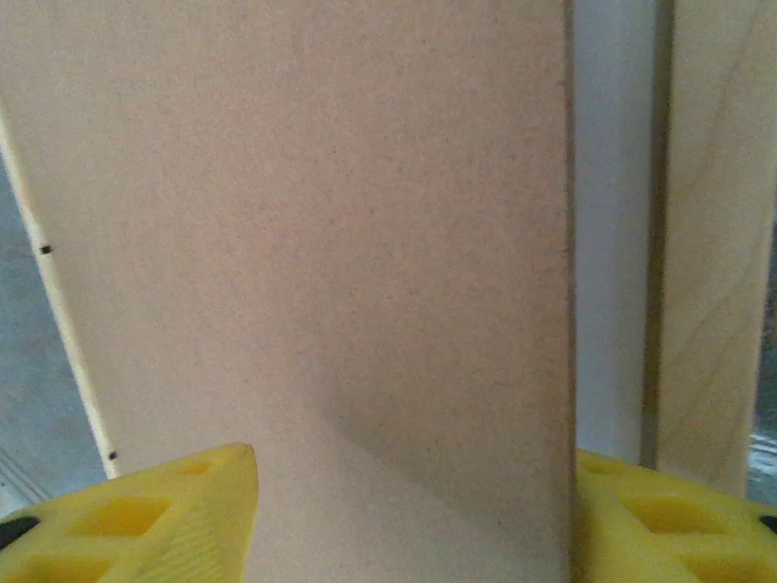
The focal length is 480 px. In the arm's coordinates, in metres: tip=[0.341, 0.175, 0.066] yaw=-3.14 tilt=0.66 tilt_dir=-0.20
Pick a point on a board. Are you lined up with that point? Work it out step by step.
Board: pixel (295, 207)
Going straight down, the gripper lands at: (413, 450)
Error right in the picture ≈ -0.034 m
Error up in the picture ≈ 0.046 m
Picture right, in the arm's axes = (cos(yaw), sin(yaw)) = (cos(-3.14), sin(-3.14)) = (-1.000, -0.002)
Picture up, in the arm's axes = (-sin(yaw), cos(yaw)) = (0.002, -1.000)
Move = error right · picture right + error up · picture up = -0.034 · (-1.000, -0.002) + 0.046 · (0.002, -1.000) = (0.034, -0.046) m
Goal = tip + move = (0.341, 0.175) + (0.034, -0.046) = (0.375, 0.129) m
Distance to move = √(0.034² + (-0.046)²) = 0.057 m
Lined up (within 0.02 m)? 0.057 ≥ 0.02, so no
